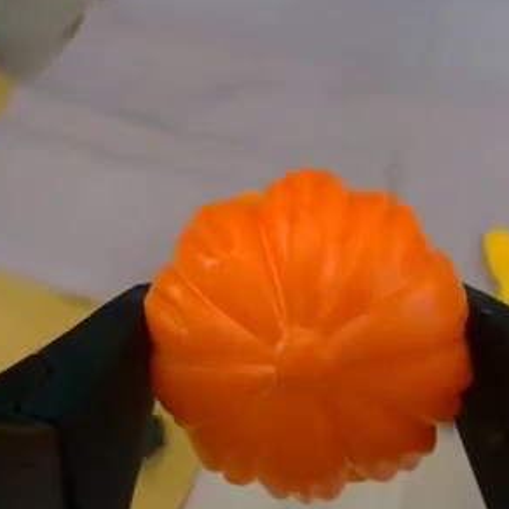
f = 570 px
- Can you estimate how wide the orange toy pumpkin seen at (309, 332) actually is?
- 4.7 cm
